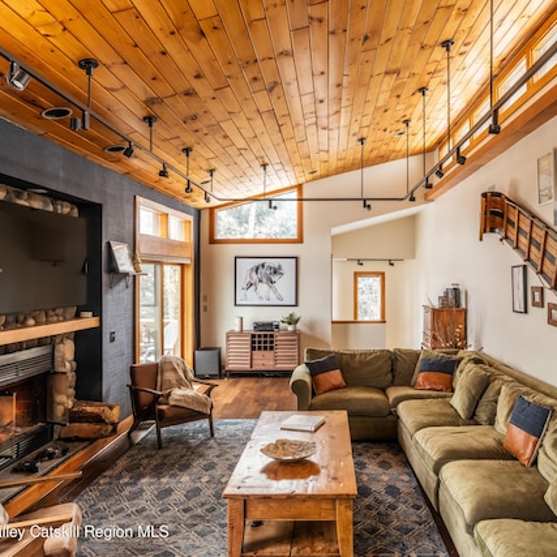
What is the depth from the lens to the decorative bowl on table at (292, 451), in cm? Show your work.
Opposite edges: (260, 450), (316, 450)
True size across the view ~ 37.9 cm
Size in the image = 316 - 260 = 56 px
Focal length ~ 450 px
Depth = focal length * true size / size in the image = 450 * 37.9 / 56 = 304.6 cm
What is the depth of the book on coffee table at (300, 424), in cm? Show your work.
Opposite edges: (282, 421), (323, 424)
True size across the view ~ 35.1 cm
Size in the image = sqrt((323 - 282)**2 + (424 - 421)**2) = 41 px
Depth = focal length * true size / size in the image = 450 * 35.1 / 41 = 385.2 cm
